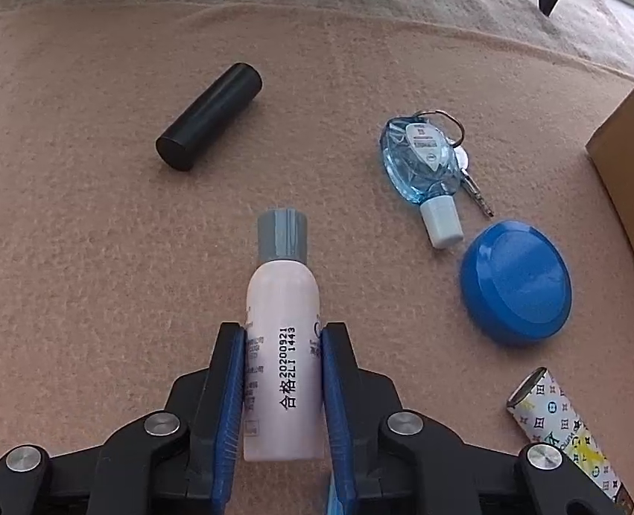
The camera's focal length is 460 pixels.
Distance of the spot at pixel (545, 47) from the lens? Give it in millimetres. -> It's roughly 277 mm from the lens.
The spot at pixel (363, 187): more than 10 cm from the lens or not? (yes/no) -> yes
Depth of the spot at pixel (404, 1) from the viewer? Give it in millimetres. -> Its depth is about 254 mm.
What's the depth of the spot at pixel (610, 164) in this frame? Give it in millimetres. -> Its depth is about 207 mm.
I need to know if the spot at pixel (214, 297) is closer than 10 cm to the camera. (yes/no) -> no
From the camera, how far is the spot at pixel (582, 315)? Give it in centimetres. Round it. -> Close to 18 cm.
